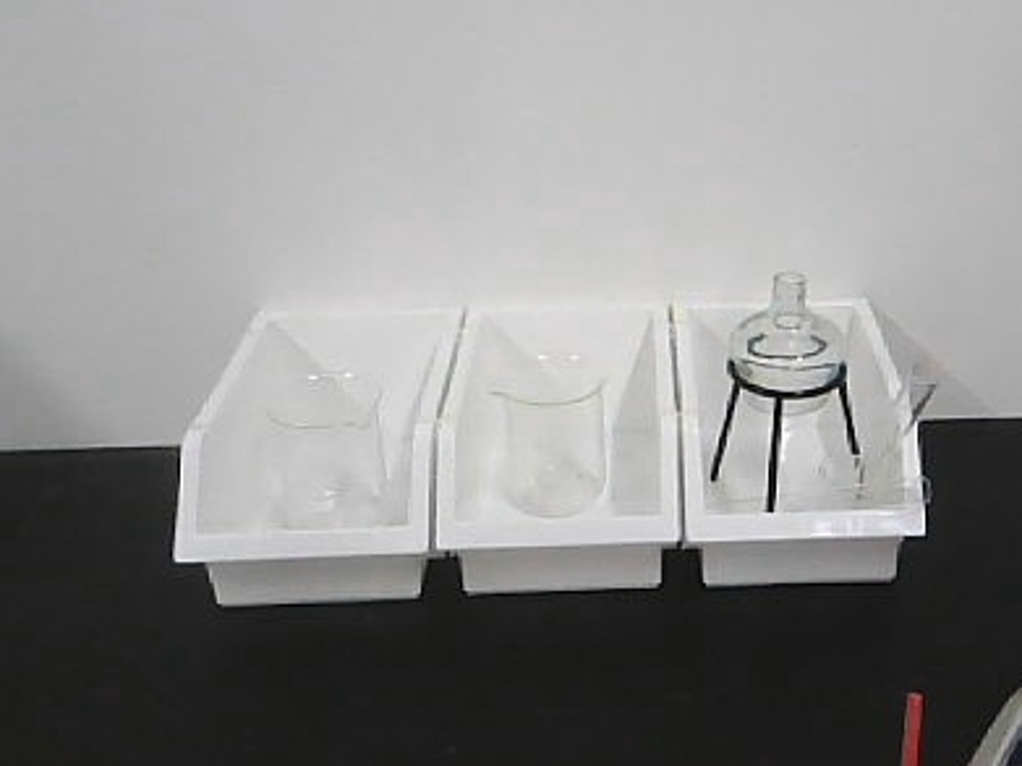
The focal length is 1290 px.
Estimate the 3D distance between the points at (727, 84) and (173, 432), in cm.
51.9
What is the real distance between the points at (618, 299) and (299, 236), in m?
0.243
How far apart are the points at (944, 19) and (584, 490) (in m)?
0.432
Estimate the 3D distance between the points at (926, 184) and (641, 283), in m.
0.231
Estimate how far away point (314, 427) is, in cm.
99.4
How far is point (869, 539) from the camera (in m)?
0.828
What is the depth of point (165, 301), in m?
0.985
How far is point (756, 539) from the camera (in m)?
0.826
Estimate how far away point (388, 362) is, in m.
0.989
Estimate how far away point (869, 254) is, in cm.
99.3
